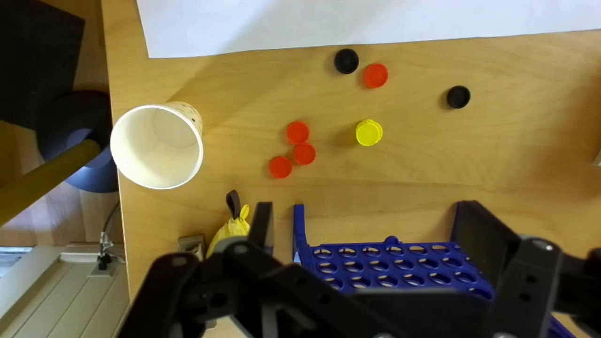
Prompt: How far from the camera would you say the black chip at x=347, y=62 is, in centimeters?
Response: 44.2 cm

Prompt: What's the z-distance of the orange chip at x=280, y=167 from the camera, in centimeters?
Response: 48.6 cm

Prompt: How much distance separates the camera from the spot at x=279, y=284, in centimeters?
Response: 9.1 cm

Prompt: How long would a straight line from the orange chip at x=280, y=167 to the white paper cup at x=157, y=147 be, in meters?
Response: 0.162 m

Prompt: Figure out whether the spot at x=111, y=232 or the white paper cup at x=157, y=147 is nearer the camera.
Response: the white paper cup at x=157, y=147

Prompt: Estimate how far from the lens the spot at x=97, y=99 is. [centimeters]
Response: 112.5 cm

